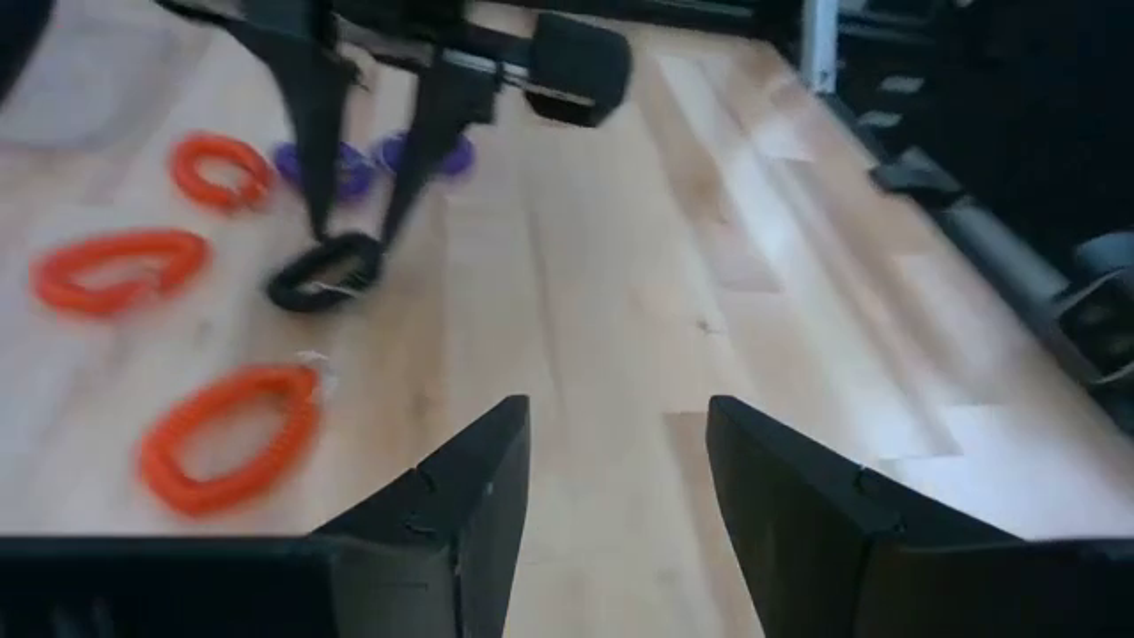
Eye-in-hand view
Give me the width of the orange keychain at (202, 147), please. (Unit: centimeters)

5.2 centimetres.

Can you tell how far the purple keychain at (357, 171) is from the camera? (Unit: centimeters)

31.3 centimetres.

